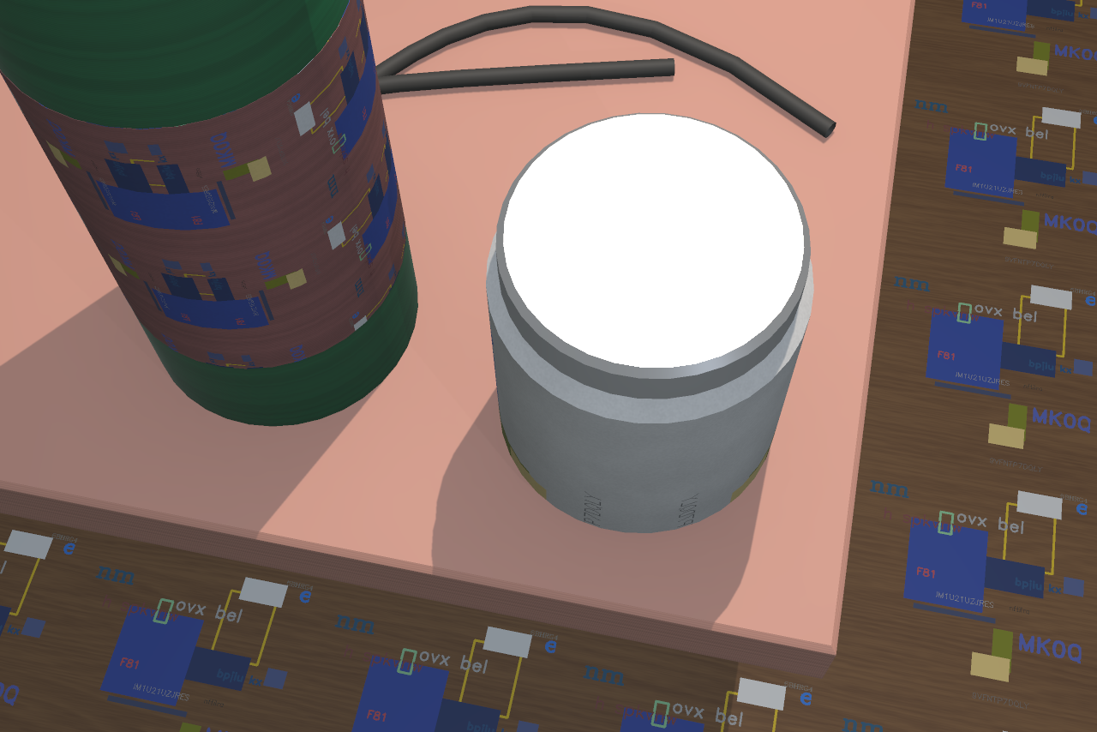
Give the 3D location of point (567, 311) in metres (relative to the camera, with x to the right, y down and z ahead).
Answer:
(0.005, -0.013, 0.348)

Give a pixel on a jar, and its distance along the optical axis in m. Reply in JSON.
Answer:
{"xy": [646, 318], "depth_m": 0.347}

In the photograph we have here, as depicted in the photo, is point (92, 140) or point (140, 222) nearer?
point (92, 140)

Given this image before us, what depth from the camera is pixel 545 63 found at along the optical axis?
515 mm

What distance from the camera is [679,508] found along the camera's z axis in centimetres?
41.0

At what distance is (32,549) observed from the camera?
1166 millimetres

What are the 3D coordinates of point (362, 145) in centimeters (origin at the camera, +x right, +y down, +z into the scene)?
(-4.8, -5.7, 36.3)

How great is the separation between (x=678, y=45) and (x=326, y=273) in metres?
0.190

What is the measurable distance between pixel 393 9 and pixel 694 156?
0.202 metres

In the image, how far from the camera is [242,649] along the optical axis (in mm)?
1124

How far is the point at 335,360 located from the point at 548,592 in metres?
0.094

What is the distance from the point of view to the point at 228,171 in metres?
0.330

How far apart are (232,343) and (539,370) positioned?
3.77 inches

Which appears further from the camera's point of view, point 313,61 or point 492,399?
point 492,399

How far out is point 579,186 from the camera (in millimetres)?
365

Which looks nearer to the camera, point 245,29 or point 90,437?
point 245,29

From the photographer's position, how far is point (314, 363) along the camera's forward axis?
0.420 meters

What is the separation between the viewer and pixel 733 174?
36.6cm
